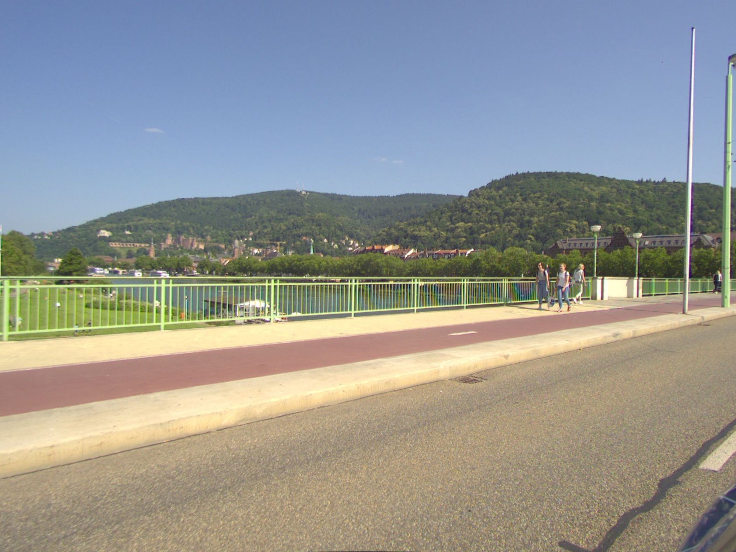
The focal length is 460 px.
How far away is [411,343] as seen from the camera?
27.2ft

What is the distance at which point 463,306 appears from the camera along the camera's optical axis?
15.4 m

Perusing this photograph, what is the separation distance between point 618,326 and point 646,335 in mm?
722

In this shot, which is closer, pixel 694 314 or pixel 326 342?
pixel 326 342

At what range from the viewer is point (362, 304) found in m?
12.5

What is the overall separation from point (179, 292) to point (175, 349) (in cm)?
236

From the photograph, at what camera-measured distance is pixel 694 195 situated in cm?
1627

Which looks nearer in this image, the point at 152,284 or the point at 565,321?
the point at 152,284

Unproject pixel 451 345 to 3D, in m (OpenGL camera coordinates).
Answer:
(1.51, -1.20, -8.23)

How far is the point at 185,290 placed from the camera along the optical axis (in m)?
9.36

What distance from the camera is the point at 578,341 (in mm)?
9434

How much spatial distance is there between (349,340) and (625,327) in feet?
24.7

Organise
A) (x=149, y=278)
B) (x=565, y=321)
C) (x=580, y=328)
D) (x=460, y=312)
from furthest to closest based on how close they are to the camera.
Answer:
(x=460, y=312)
(x=565, y=321)
(x=580, y=328)
(x=149, y=278)

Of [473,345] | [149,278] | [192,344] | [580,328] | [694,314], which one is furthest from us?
[694,314]

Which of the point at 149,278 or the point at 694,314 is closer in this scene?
the point at 149,278

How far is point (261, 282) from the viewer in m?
10.5

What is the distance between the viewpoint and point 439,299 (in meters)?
14.6

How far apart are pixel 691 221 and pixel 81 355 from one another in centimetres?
1863

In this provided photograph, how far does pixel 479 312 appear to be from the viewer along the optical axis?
1447 cm

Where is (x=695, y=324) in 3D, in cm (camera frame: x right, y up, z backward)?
(1031, -146, -1444)

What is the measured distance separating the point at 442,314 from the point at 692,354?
6207mm

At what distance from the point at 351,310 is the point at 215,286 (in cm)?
385

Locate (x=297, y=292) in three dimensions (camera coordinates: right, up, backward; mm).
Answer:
(-1716, -376, -11049)
